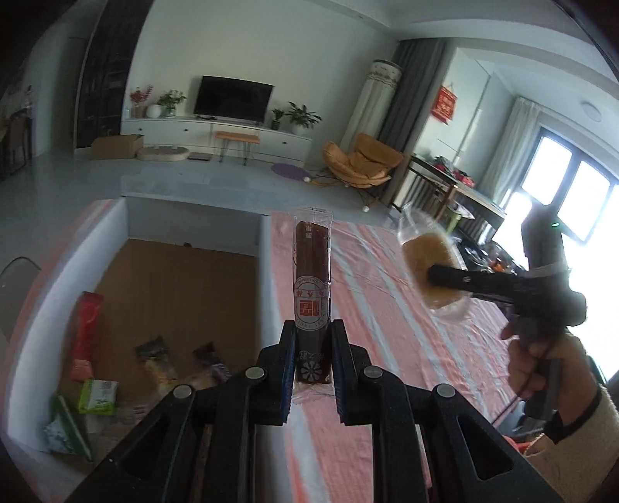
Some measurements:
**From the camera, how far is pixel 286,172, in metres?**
2.504 m

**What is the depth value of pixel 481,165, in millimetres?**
2665 mm

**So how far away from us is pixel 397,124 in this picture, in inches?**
91.4 in

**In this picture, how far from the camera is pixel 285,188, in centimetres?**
218.1 cm

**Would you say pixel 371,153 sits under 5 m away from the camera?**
yep

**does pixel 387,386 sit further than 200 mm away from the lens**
nope

